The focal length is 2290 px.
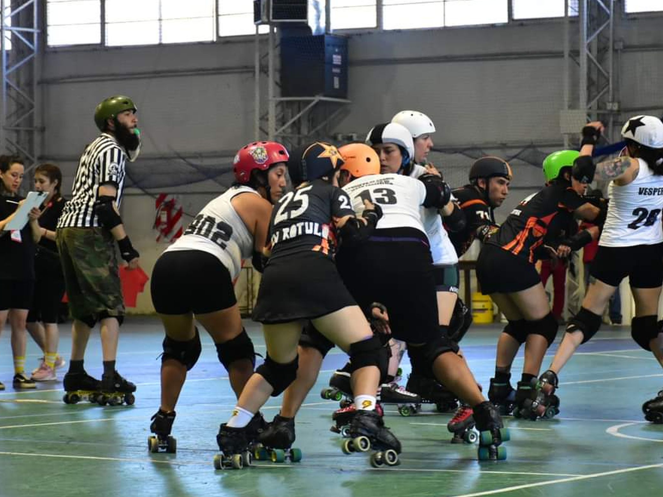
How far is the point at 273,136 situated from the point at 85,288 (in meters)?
24.3

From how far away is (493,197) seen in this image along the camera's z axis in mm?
13381

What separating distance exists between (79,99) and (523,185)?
9.88 metres

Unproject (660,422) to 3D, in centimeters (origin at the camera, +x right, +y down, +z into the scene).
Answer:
(178, 94, 1238)

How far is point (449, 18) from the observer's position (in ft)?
129

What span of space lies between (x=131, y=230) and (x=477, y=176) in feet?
100

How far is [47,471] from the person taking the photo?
9634mm

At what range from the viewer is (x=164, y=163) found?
43.1 meters

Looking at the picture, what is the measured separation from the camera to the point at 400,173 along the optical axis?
11.7 metres

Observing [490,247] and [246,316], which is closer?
[490,247]

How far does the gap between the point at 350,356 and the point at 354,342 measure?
0.23 feet

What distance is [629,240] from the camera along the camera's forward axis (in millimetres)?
13008

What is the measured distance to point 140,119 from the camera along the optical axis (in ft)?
142

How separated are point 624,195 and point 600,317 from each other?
40.5 inches

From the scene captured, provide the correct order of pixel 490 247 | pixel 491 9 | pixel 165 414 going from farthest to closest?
1. pixel 491 9
2. pixel 490 247
3. pixel 165 414

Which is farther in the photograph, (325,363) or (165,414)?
(325,363)

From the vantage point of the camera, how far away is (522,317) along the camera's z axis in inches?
529

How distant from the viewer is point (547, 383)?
12820mm

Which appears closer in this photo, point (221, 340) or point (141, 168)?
point (221, 340)

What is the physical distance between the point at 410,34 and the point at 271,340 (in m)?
30.3

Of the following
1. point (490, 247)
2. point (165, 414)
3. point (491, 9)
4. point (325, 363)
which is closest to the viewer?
point (165, 414)

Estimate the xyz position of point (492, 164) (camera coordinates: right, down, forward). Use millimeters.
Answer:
(945, -490, 13416)

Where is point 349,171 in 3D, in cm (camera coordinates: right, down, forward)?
(9, -37, 1095)
